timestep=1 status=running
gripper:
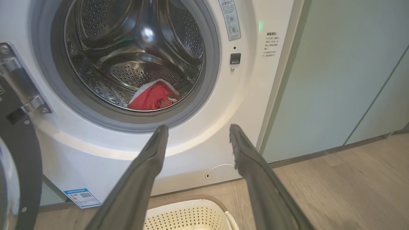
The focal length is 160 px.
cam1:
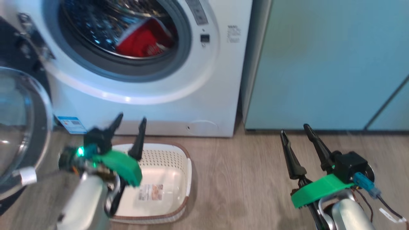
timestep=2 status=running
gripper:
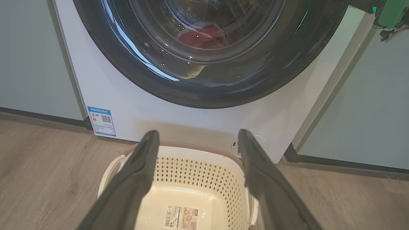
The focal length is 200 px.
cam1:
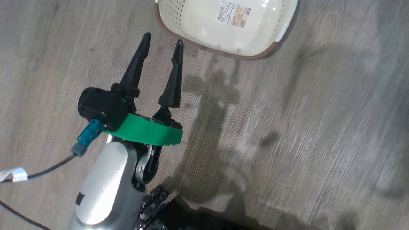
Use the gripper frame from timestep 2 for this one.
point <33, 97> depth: 59.5 centimetres
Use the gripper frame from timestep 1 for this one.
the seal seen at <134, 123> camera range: 39.5 centimetres
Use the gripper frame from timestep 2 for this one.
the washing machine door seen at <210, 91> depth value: 46.2 centimetres
